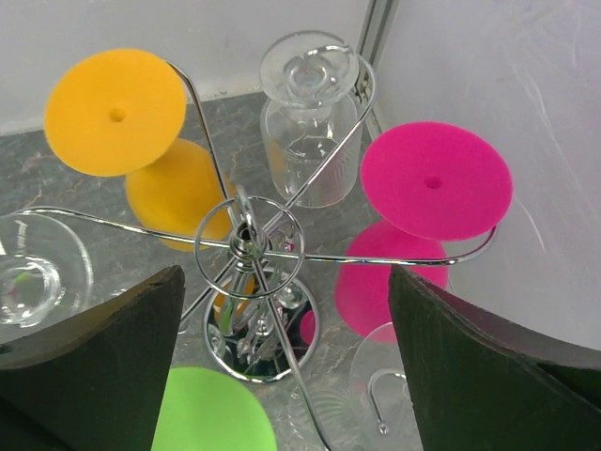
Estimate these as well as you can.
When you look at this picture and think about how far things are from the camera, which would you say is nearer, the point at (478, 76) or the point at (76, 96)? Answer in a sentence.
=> The nearer one is the point at (76, 96).
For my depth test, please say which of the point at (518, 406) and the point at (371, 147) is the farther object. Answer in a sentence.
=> That would be the point at (371, 147).
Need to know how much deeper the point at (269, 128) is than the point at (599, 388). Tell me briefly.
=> About 21.7 cm.
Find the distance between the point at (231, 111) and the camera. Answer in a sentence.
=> I'd say 61.9 cm.
